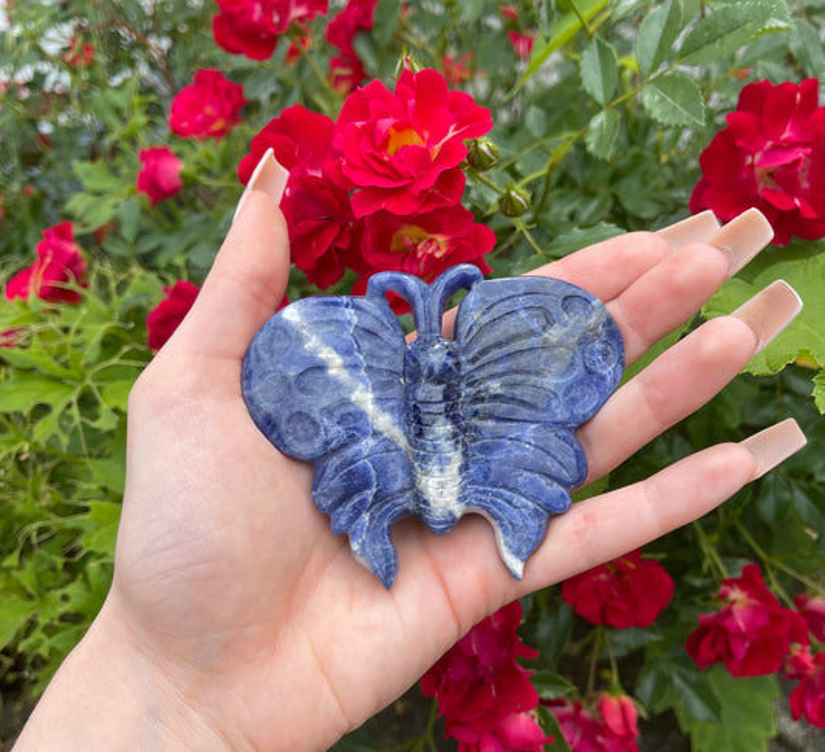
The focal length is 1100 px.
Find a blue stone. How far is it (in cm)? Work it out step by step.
Position in the image: (437, 404)
Endpoints: (254, 417), (613, 389)
Span in the image = √((613 − 254)² + (417 − 389)²) = 360 px
Real span ≈ 8.1 cm
Depth = focal length × real span ÷ span in the image = 1100 × 8.1 ÷ 360 = 24.8 cm
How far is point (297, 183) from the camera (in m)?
0.24
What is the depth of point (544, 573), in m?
0.25
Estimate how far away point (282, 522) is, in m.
0.25
